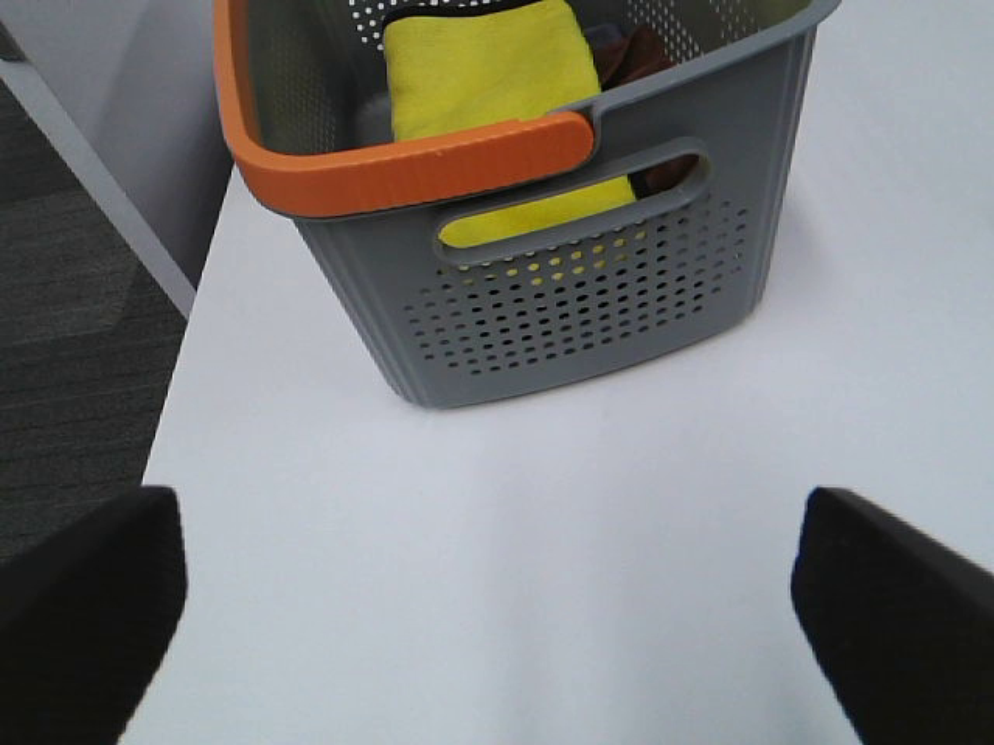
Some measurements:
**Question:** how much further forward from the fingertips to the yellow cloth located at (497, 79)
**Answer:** 16.3 inches.

